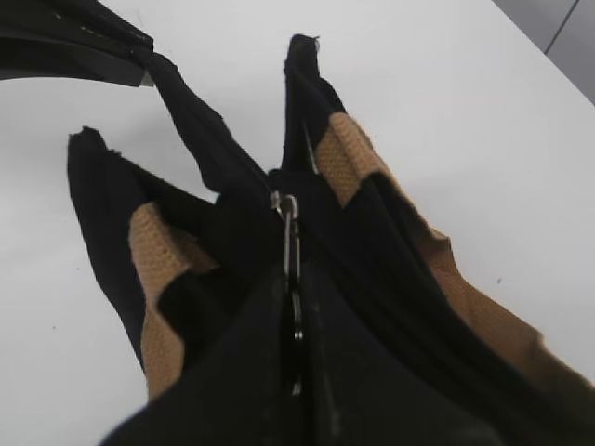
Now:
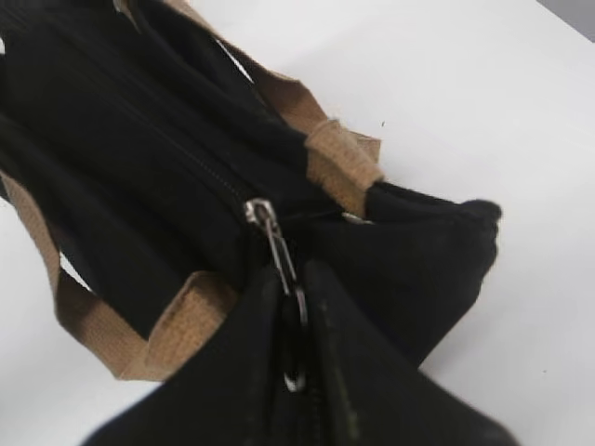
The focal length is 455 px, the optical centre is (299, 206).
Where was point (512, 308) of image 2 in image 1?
out of view
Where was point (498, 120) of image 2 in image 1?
out of view
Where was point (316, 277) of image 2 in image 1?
on the gripper
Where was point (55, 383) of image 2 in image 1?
out of view
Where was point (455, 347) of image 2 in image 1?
out of view
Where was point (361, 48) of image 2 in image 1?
[486, 196]
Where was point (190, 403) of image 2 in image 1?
on the gripper
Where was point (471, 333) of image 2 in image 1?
out of view
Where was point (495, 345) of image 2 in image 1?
out of view
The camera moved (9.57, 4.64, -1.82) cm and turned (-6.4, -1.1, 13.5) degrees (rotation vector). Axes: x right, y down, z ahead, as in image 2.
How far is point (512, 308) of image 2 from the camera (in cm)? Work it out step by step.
Same point in image 1: out of view, so can't triangulate
Depth by eye ≈ 30.5 cm
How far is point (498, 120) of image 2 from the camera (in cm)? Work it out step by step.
Same point in image 1: out of view, so can't triangulate
Depth by eye ≈ 34.2 cm
